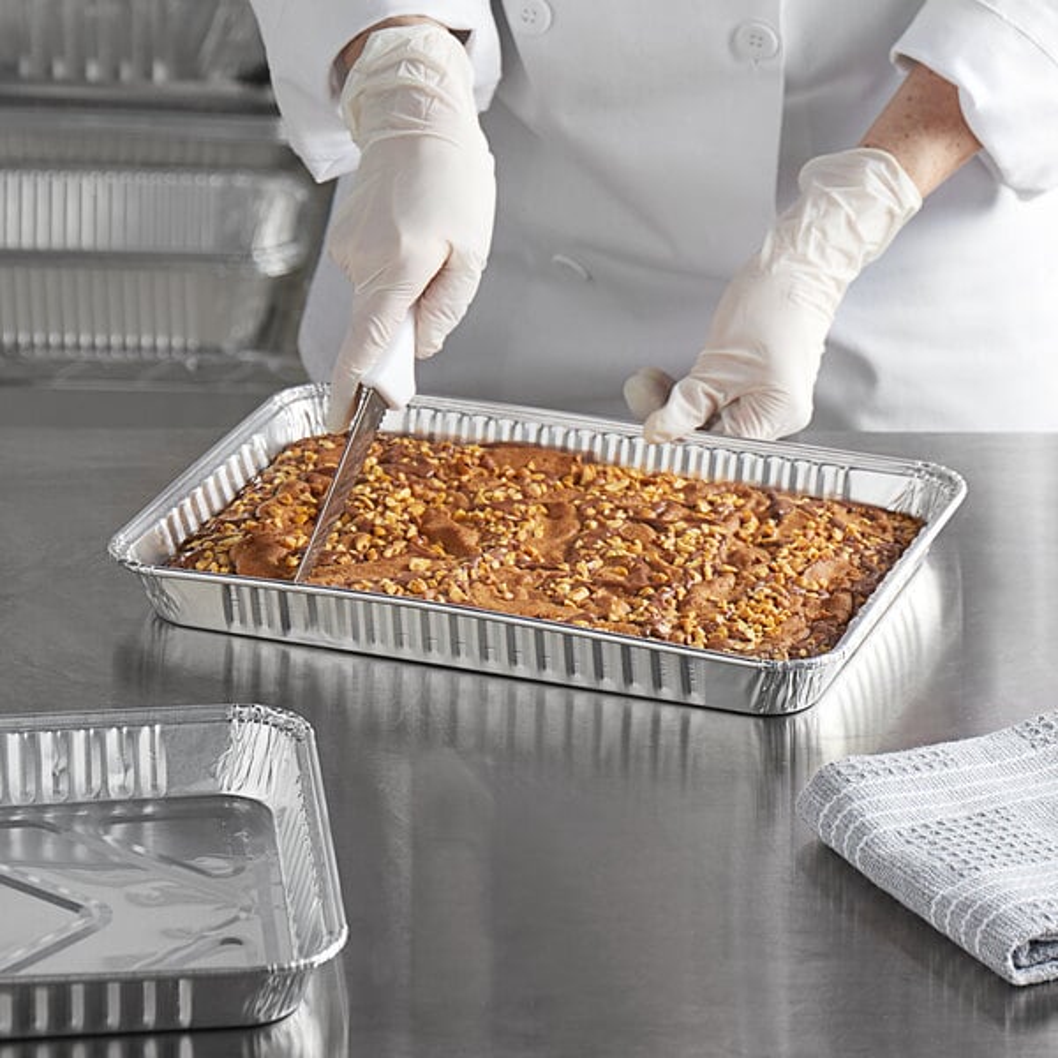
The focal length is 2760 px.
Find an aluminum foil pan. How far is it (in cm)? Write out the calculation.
Pixel: (526, 633)
Edges: (110, 549), (914, 570)
Span in the image = √((914 − 110)² + (570 − 549)²) = 804 px
Actual span ≈ 34.5 cm
Distance from the camera = focal length × actual span / span in the image = 2760 × 34.5 / 804 = 118.4 cm
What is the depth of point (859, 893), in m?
1.032
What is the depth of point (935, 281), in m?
1.469
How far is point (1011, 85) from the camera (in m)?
1.378
